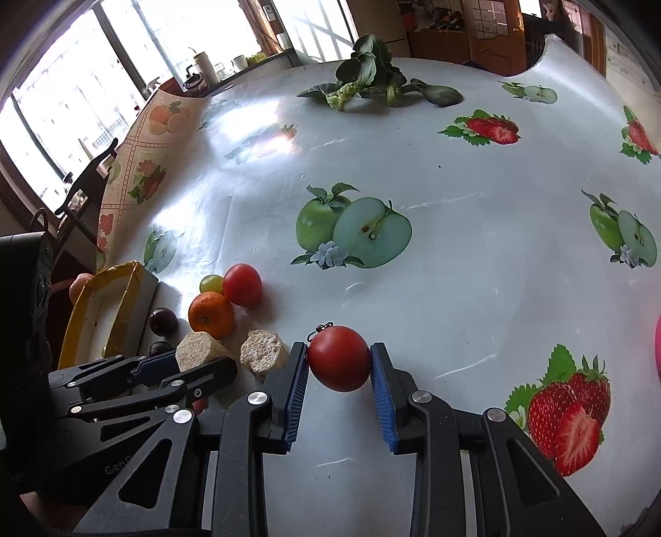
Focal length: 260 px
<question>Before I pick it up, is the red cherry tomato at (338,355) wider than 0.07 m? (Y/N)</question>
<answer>N</answer>
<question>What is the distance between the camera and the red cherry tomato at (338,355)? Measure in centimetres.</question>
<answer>10.8 cm</answer>
